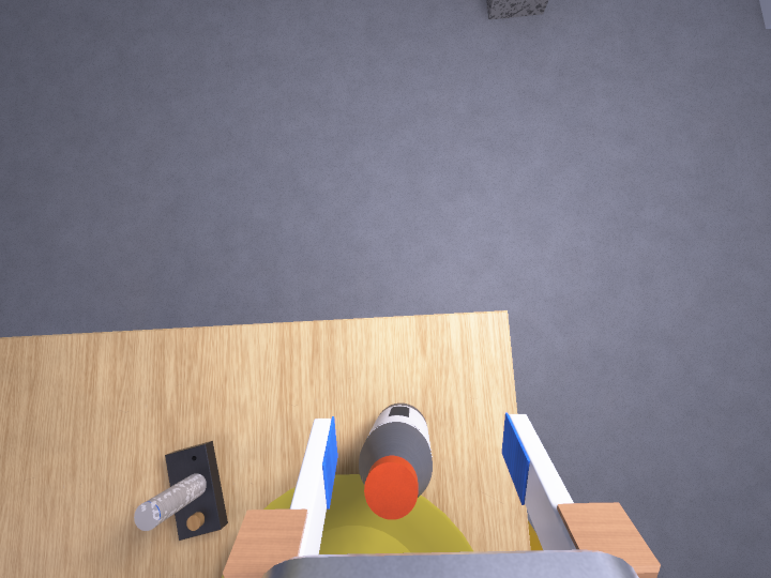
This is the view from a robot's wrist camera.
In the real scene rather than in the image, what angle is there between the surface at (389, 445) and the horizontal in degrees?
68
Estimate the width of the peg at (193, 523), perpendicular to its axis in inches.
0.5
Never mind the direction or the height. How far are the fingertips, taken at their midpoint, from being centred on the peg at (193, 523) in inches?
9.4
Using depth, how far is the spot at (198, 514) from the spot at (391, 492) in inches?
9.4
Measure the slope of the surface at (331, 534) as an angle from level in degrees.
2
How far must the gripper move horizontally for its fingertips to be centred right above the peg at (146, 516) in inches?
9.0
